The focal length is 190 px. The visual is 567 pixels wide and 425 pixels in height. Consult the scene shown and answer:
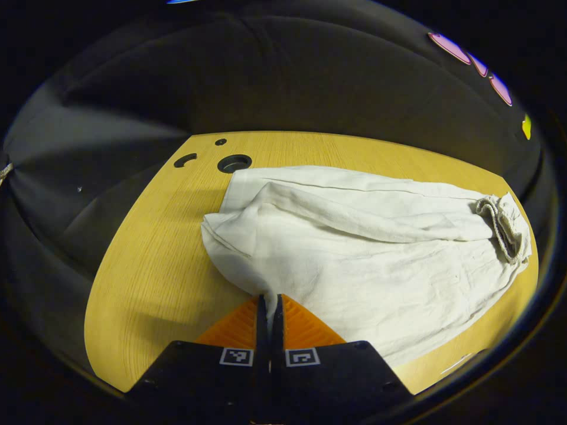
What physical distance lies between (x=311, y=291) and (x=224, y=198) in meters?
0.152

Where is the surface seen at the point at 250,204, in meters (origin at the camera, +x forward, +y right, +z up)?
(0.188, -0.033, 0.009)

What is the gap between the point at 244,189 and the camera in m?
0.223

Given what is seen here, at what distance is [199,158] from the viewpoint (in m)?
0.299

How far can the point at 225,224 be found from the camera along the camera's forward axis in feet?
0.580

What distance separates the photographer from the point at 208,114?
301 mm

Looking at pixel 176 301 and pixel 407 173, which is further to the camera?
pixel 407 173

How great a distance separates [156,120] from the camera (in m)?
0.283

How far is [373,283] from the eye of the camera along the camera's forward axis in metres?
0.142

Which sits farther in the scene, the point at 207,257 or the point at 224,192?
the point at 224,192

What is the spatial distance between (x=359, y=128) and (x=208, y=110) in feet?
0.984

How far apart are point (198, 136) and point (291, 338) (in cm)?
43.9

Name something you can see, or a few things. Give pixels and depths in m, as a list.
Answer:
- wooden table (159,266): 0.155 m

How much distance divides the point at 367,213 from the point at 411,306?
0.116m

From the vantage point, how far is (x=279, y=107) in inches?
11.53

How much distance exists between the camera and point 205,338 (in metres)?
0.070

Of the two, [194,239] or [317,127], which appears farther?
[317,127]

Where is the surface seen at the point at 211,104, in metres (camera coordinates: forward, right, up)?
(0.275, -0.128, 0.226)
